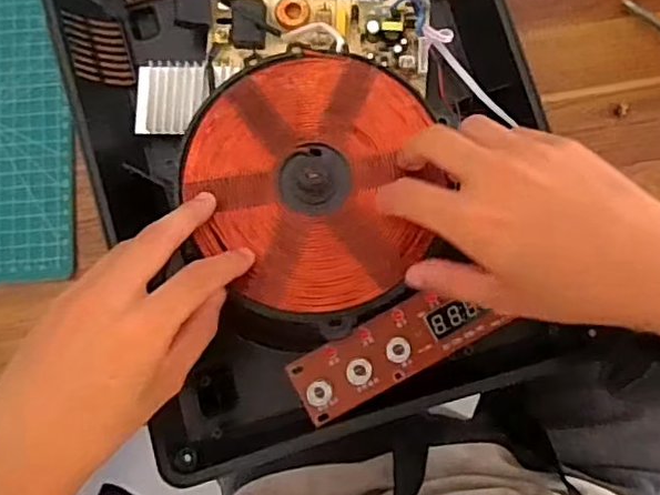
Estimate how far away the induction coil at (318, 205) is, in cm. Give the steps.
Edge pixels: (307, 53), (307, 321)
Real size ≈ 15.6 cm
Size in pixels = 321 - 53 = 268 px
Focal length ≈ 650 px
Depth = focal length × real size / size in pixels = 650 × 15.6 / 268 = 37.8 cm
